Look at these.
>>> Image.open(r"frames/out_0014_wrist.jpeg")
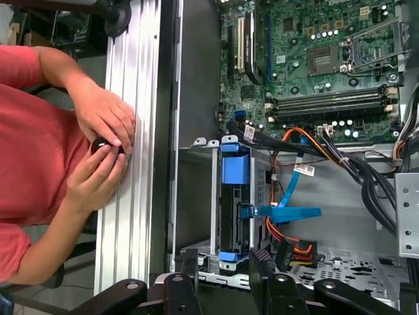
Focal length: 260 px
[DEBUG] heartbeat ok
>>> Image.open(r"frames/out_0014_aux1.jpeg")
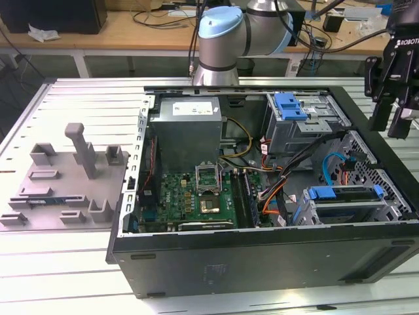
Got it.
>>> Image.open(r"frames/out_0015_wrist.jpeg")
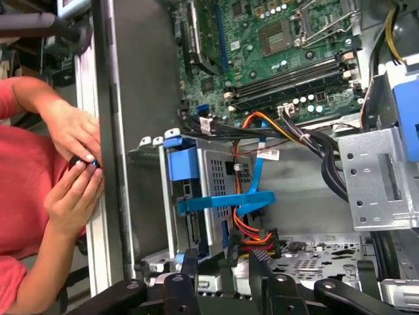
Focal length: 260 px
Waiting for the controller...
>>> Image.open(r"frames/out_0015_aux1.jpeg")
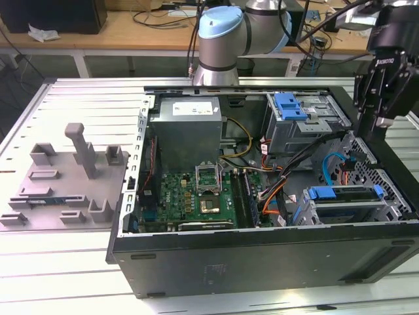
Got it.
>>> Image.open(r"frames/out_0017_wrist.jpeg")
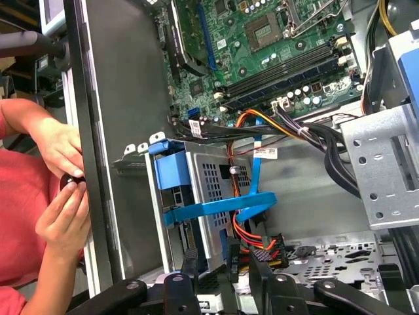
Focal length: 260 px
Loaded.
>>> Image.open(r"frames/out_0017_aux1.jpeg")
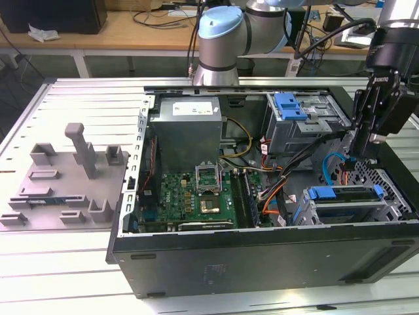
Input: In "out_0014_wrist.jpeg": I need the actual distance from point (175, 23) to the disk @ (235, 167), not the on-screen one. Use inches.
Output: around 7.1 inches
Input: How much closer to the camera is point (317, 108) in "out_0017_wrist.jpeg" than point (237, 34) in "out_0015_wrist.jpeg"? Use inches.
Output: 3.2 inches
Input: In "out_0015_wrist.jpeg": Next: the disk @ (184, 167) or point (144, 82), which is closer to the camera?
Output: the disk @ (184, 167)
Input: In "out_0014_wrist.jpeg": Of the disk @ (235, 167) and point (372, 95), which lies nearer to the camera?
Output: the disk @ (235, 167)
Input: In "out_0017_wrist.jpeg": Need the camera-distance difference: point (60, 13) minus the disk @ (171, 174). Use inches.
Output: around 13.0 inches
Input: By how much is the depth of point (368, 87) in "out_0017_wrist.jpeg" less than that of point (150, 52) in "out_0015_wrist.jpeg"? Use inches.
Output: 5.9 inches
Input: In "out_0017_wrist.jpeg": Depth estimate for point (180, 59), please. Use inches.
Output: around 12.2 inches
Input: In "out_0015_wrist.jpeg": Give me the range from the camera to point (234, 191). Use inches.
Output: around 11.6 inches
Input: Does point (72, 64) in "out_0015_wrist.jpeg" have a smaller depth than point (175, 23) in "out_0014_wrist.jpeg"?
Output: nope
